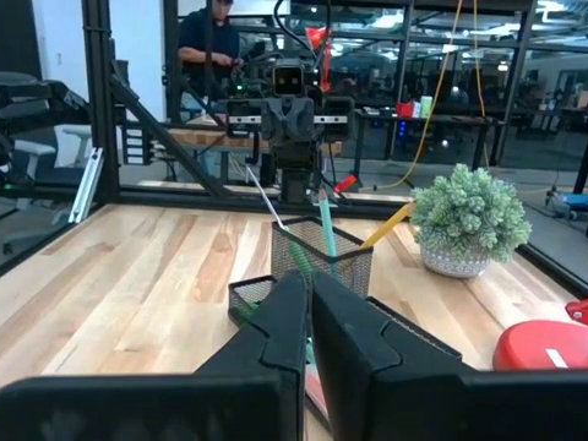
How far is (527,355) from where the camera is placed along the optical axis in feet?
1.215

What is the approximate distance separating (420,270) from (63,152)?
0.726 m

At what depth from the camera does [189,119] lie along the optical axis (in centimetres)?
212.1

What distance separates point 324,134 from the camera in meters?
0.598

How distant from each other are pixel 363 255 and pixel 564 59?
467.4 cm

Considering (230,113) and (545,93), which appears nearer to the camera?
(230,113)

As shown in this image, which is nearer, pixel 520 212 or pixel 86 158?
pixel 520 212

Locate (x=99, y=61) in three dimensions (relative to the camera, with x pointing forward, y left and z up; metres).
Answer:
(0.675, 0.338, 0.276)

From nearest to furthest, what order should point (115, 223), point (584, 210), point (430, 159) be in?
point (115, 223), point (584, 210), point (430, 159)

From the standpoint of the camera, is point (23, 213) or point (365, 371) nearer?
point (365, 371)

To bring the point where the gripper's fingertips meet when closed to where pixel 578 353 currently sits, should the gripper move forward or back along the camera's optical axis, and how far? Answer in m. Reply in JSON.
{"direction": "forward", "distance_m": 0.265}

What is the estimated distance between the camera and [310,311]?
9.4 centimetres

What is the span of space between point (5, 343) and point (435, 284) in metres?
0.492

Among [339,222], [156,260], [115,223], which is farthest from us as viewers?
[339,222]

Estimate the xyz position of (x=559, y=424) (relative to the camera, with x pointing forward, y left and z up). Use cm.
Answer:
(3.8, -2.4, -1.9)

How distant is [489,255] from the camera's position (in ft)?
1.696

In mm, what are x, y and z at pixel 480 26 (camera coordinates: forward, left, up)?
(3755, -1737, 1810)

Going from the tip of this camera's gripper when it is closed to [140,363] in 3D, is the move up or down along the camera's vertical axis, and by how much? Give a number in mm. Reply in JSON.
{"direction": "down", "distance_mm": 110}

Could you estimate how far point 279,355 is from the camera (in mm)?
62

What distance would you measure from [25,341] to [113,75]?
1.654 ft

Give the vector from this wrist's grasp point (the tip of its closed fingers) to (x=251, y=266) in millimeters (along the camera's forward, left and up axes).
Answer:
(440, 65, -45)

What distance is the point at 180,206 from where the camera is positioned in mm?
763

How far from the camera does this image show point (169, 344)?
38.0cm

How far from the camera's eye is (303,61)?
0.571 meters

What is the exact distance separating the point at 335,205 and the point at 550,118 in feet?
14.095

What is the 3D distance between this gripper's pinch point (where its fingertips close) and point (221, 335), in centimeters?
31.7

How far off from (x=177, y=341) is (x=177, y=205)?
1.387 feet
